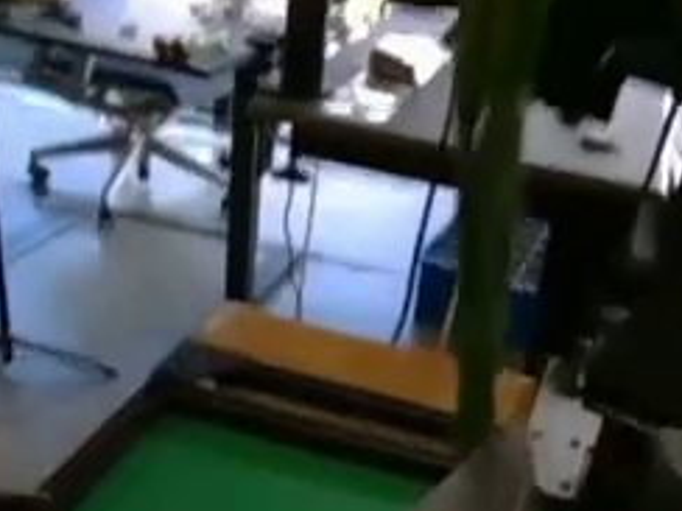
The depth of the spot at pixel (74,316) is 2.51 meters.
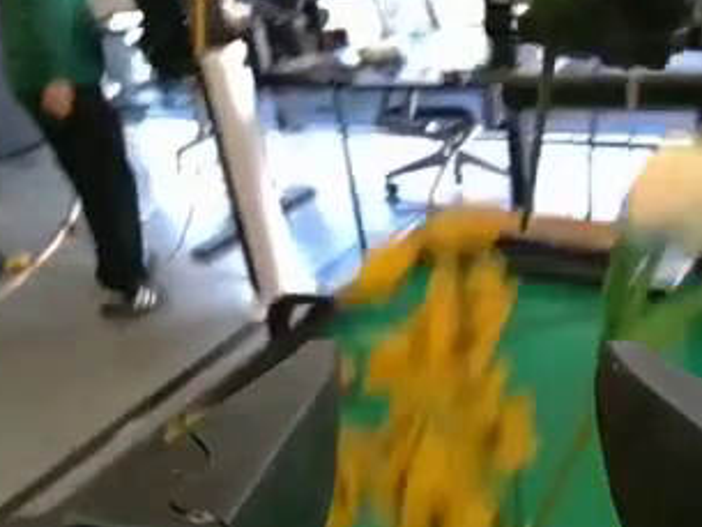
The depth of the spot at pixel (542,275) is 0.84 meters.
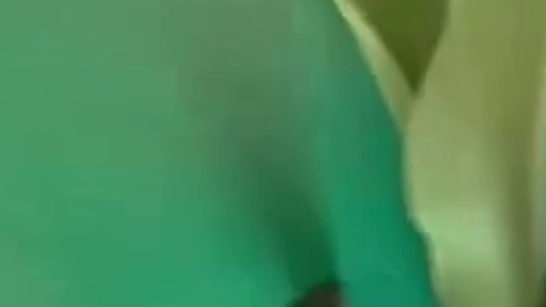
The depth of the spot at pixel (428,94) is 0.09 meters.
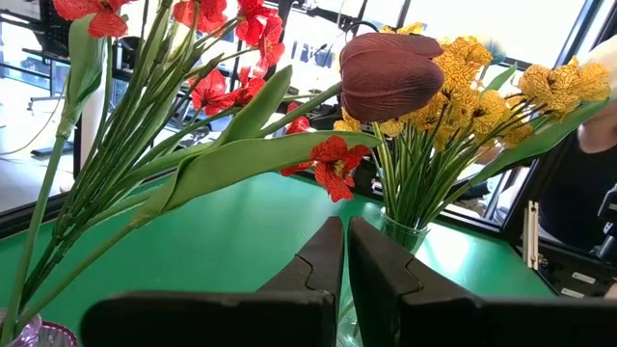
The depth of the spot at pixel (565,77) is 0.18 meters.
